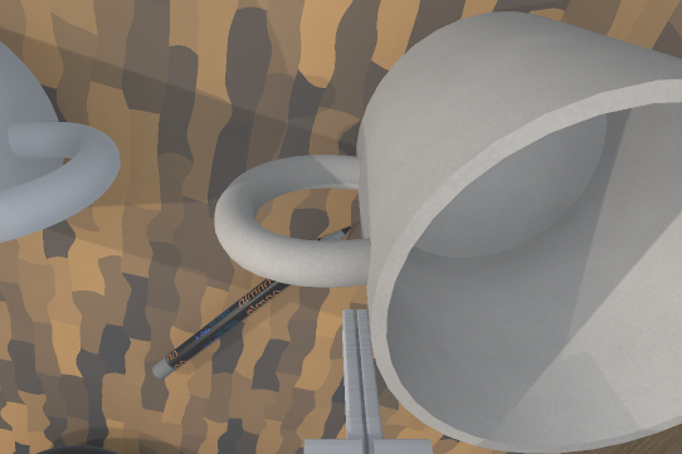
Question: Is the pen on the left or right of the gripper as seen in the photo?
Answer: left

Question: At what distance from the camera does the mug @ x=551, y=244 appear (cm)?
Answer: 16.1 centimetres

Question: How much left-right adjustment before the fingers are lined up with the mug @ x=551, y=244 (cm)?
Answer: right by 6.9 centimetres

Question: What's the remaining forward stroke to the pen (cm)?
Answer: 2.5 centimetres

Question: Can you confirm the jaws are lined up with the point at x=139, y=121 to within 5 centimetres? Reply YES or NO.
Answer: NO

